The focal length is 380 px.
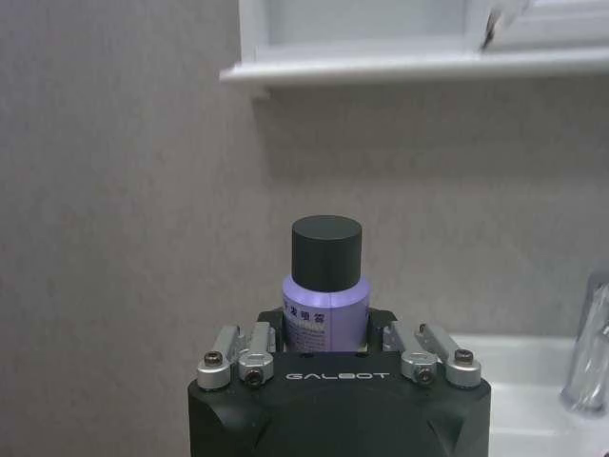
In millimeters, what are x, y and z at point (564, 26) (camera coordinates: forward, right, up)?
(360, 254, 203)

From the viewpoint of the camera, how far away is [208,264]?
57.8 centimetres

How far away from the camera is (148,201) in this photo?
556 mm

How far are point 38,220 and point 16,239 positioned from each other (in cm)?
5.4

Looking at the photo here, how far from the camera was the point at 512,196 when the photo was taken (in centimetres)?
50.2

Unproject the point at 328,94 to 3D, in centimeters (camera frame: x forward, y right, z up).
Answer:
(49.7, 3.2, 18.6)

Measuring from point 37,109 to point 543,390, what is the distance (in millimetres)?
824

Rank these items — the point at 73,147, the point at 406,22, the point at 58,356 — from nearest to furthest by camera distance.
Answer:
1. the point at 406,22
2. the point at 73,147
3. the point at 58,356

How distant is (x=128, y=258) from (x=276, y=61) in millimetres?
377

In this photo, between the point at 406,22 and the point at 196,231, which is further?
the point at 196,231

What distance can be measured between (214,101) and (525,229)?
0.464m

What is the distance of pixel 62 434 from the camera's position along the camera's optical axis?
0.696m

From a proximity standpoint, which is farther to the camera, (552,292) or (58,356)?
(58,356)

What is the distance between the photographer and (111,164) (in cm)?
54.4

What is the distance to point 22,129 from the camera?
1.766 ft

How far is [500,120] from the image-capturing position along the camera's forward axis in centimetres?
48.1

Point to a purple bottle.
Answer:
(324,308)

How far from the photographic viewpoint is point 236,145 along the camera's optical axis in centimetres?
52.5
